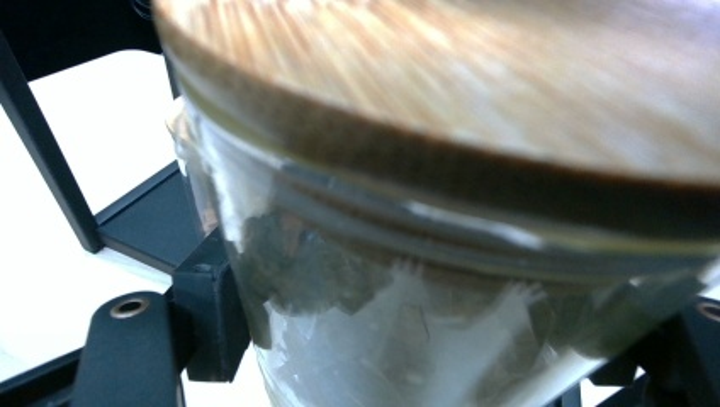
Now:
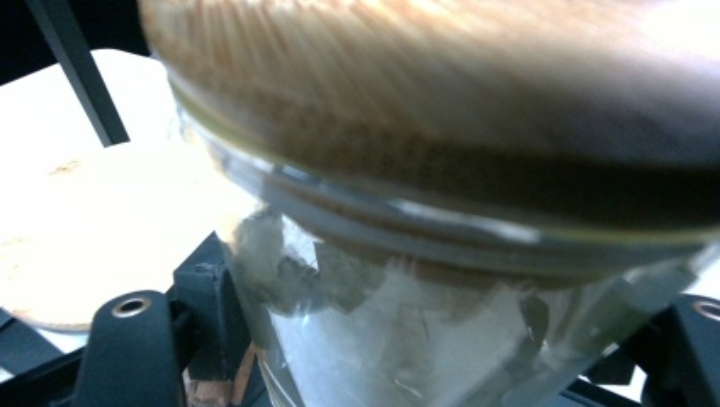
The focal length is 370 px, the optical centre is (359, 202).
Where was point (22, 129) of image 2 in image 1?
[80, 105]
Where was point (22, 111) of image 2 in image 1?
[76, 92]
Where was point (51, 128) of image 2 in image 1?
[103, 104]
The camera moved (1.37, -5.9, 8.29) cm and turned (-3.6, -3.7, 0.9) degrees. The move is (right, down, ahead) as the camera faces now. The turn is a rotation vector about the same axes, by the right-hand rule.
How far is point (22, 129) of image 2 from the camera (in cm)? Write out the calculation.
In image 1: (80, 105)
Lens distortion: small
Corrected for the turn = (80, 105) rotated by (3.6, 3.7, -0.9) degrees = (110, 89)
Shift in x = 110 - 22 = 88 px
Pixels from centre = 110 - 359 = -249 px
Depth = (focal length * move right - pixels from centre * move ahead) / shift = (370 * 1.37 - (-249) * 8.29) / 88 = (506.9 - (-2064.21)) / 88 = 2571.11 / 88 = 29.2 cm
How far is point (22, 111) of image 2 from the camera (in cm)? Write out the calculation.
In image 1: (76, 92)
Lens distortion: small
Corrected for the turn = (76, 92) rotated by (3.6, 3.7, -0.9) degrees = (105, 76)
Shift in x = 105 - 22 = 83 px
Pixels from centre = 105 - 359 = -254 px
Depth = (focal length * move right - pixels from centre * move ahead) / shift = (370 * 1.37 - (-254) * 8.29) / 83 = (506.9 - (-2105.66)) / 83 = 2612.56 / 83 = 31.5 cm
